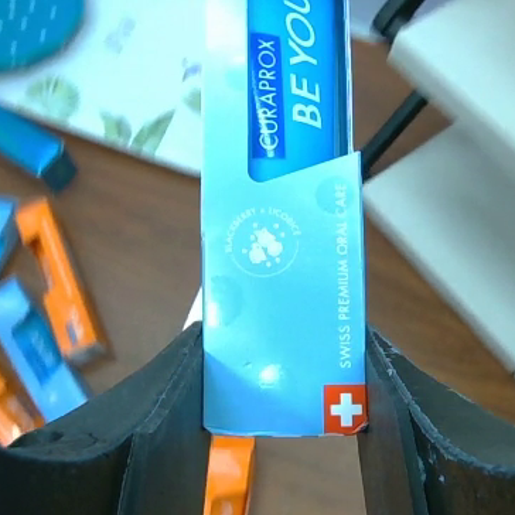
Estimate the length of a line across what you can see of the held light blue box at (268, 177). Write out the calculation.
Real span ~ 3.6 cm
Opposite edges: (200, 178), (359, 176)
Apparent span = sqrt((359 - 200)**2 + (178 - 176)**2) = 159 px
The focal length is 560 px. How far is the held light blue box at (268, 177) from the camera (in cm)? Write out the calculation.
Distance from the camera = focal length * real span / apparent span = 560 * 3.6 / 159 = 12.7 cm
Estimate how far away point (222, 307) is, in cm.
12.3
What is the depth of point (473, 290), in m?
0.525
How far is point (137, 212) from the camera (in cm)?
58.4
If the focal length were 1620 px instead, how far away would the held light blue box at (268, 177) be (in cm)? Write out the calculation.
Distance from the camera = focal length * real span / apparent span = 1620 * 3.6 / 159 = 36.7 cm
